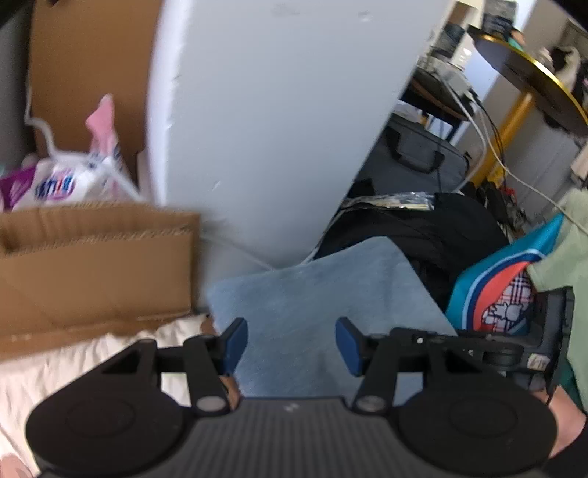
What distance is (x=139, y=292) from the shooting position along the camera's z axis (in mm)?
280

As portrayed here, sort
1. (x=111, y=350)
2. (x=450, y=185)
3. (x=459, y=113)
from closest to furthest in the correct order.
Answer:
1. (x=111, y=350)
2. (x=459, y=113)
3. (x=450, y=185)

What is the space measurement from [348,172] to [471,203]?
12.85 inches

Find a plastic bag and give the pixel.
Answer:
(62, 180)

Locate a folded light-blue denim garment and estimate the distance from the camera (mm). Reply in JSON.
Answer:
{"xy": [323, 294], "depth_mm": 246}

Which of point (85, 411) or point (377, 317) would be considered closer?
point (85, 411)

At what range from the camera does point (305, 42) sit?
0.157 meters

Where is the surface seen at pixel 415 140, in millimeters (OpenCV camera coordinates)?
(265, -253, 503)

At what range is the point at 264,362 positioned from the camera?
19.5cm

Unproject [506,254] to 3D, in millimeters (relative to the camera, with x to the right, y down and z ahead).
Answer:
(277, -4, 270)

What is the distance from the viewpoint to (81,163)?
0.631 ft

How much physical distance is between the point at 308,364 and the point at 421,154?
1.721ft

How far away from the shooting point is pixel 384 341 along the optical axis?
0.092 meters

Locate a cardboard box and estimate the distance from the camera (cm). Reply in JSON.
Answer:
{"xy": [92, 265], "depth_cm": 23.0}

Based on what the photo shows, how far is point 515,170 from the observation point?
4.763 feet

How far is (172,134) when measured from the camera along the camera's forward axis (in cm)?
18.7

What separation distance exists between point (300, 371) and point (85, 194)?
0.255 meters

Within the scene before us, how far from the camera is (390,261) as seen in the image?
0.998 feet

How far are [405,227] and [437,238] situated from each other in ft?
0.181

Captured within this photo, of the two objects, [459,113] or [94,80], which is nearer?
[94,80]

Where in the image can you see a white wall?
(276,110)
